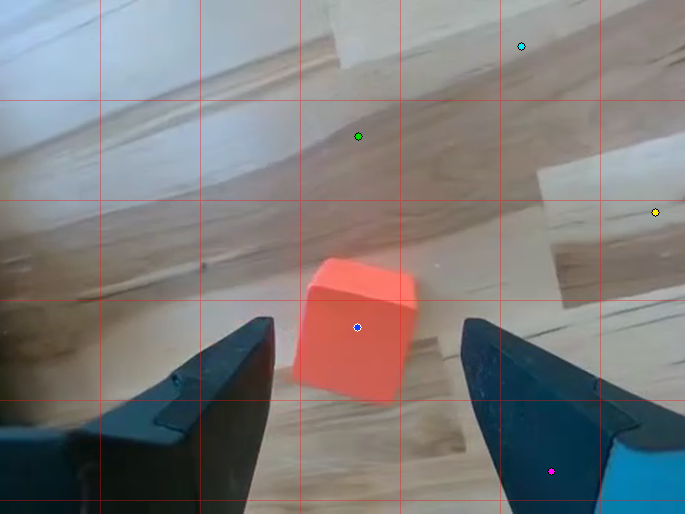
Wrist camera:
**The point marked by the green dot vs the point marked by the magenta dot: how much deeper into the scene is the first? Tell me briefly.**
67 mm farther.

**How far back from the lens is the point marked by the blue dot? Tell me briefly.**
It's 123 mm away.

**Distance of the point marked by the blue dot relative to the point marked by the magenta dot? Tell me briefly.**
Close to 60 mm.

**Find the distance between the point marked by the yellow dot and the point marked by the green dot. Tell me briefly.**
It's about 89 mm.

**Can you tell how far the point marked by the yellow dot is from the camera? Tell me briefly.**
That's 135 mm.

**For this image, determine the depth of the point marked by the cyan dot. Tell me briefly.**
About 131 mm from the camera.

